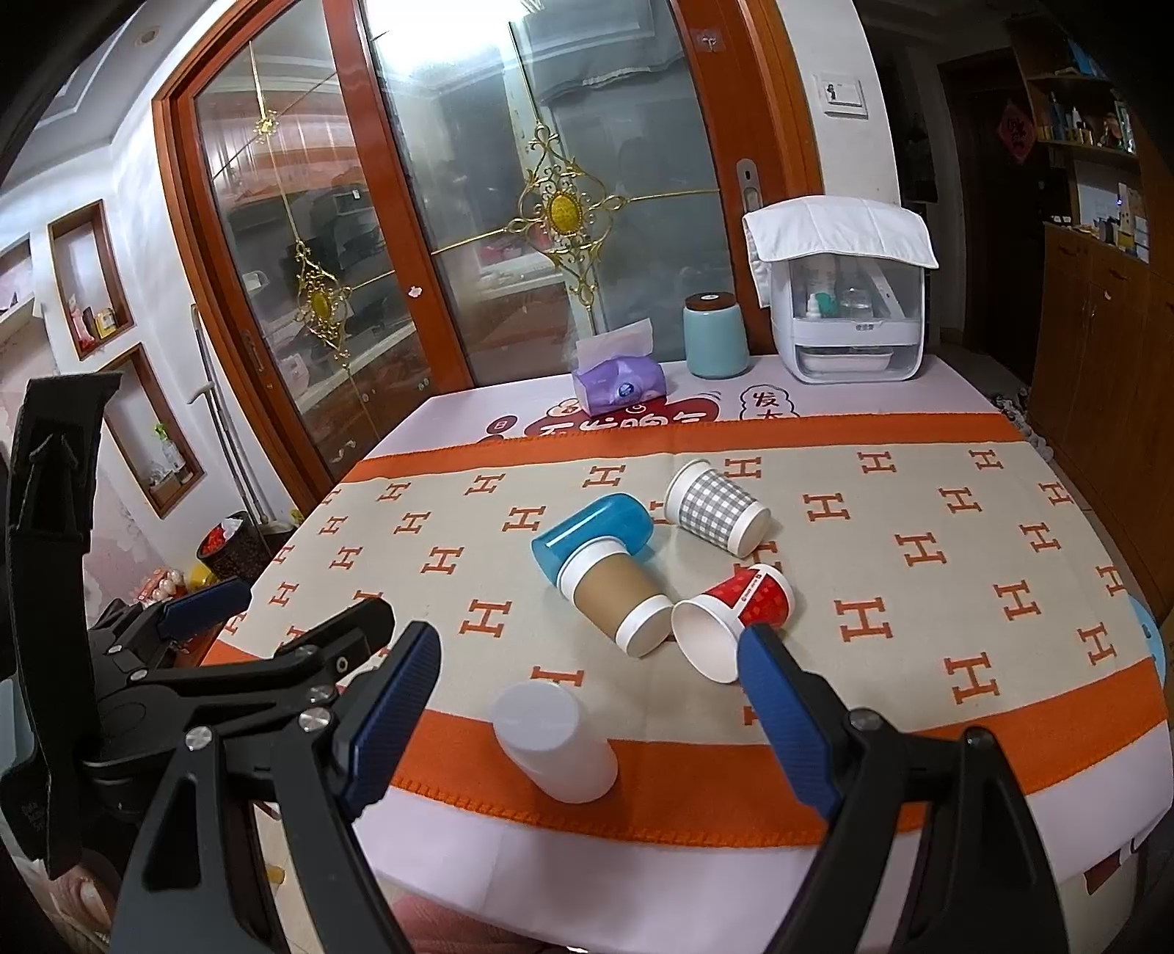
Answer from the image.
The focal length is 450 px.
Question: Grasp planning: width of the grey checked paper cup seen at column 706, row 505?
Answer: Approximately 0.061 m.

Question: Need to know how long the grey checked paper cup seen at column 706, row 505 is before moving on.
Answer: Approximately 0.102 m.

Question: Find the real distance, not the image one, between the grey checked paper cup seen at column 706, row 505 and the red cup seen at column 711, row 621.
Answer: Approximately 0.128 m.

